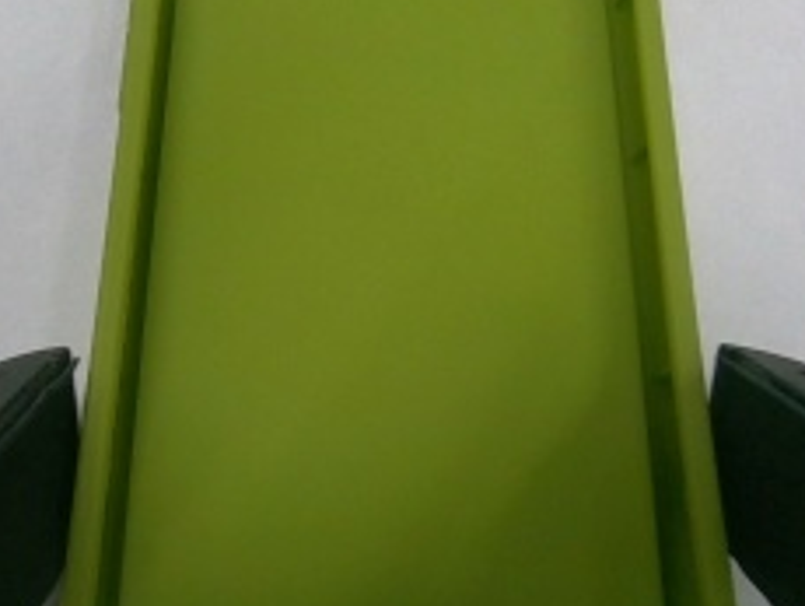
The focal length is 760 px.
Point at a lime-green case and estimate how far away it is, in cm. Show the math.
Location: (397, 576)
Edges: (96, 341), (694, 341)
Size in pixels = 694 - 96 = 598 px
Real size: about 6.9 cm
Depth = focal length * real size / size in pixels = 760 * 6.9 / 598 = 8.8 cm
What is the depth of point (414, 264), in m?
0.096
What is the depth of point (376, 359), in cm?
9.3
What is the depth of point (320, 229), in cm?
9.8
